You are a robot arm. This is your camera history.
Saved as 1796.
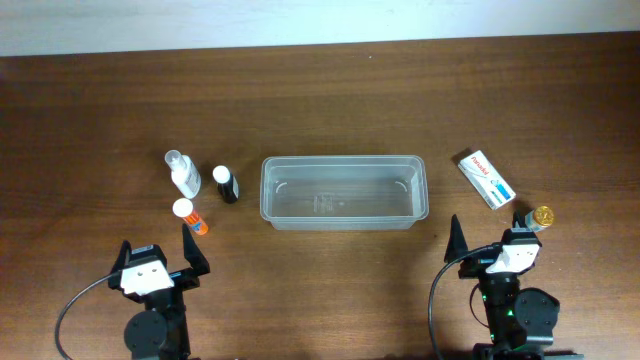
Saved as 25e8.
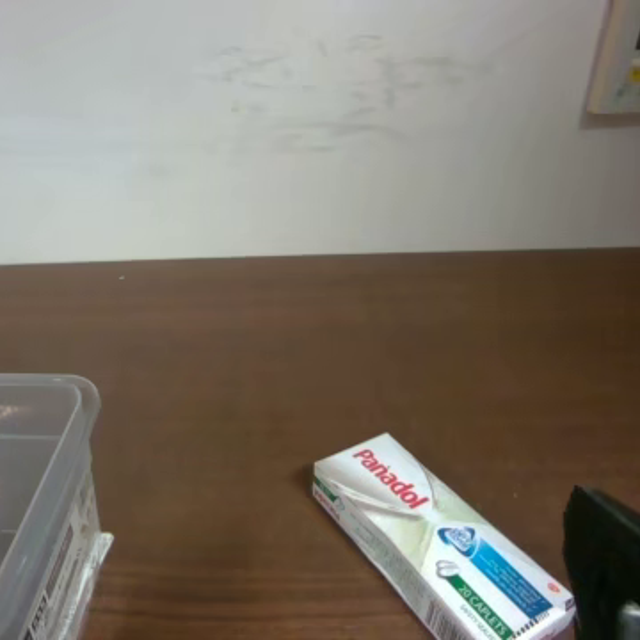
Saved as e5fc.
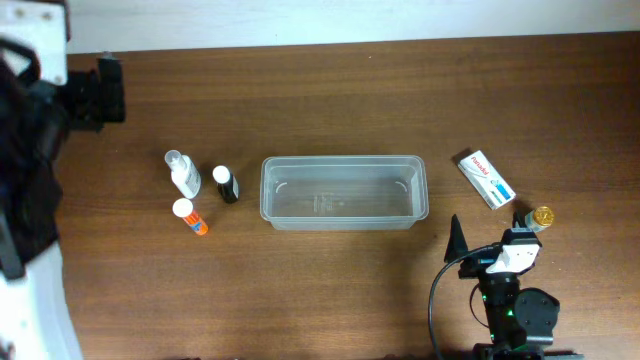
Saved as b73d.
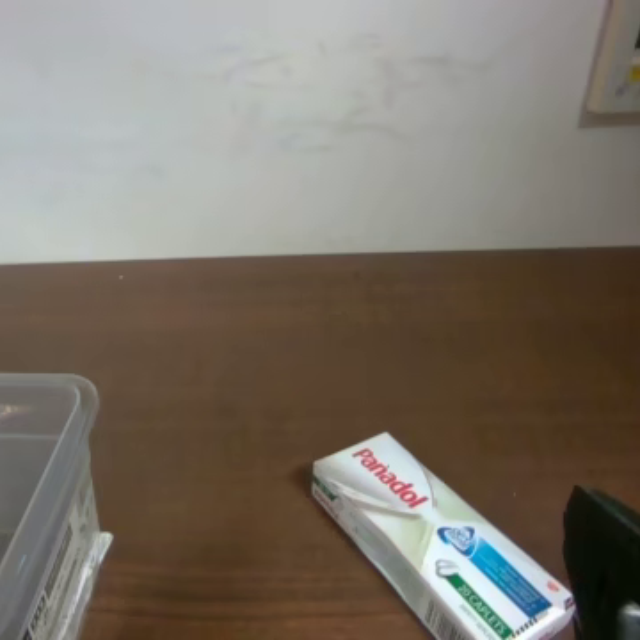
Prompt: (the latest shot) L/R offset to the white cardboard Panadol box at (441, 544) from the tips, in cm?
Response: Close to 8.9 cm to the right.

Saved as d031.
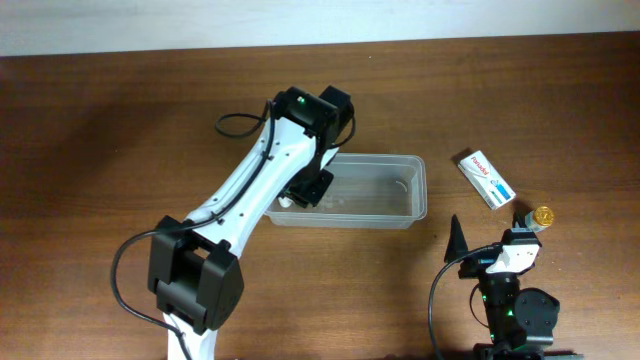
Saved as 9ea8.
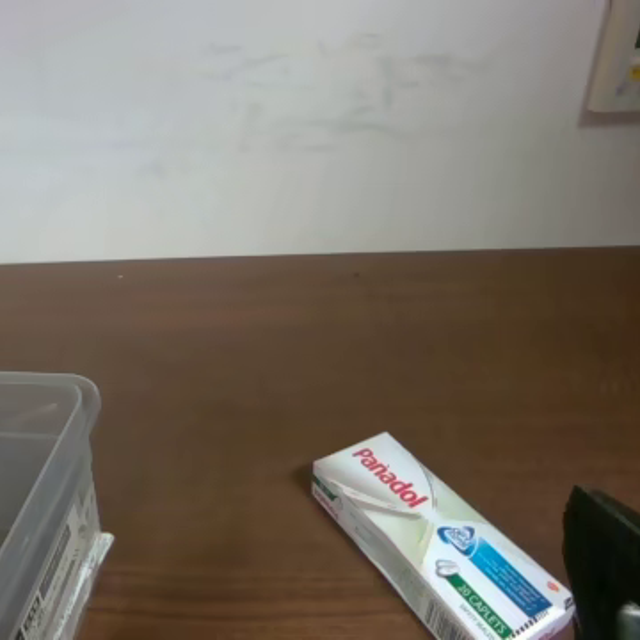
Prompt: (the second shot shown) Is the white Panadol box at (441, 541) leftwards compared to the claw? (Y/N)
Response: N.

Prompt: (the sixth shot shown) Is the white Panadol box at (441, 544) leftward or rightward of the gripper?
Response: From what I can see, right.

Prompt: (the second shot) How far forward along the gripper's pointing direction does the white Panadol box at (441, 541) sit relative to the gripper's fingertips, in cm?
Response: That'd be 12.2 cm.

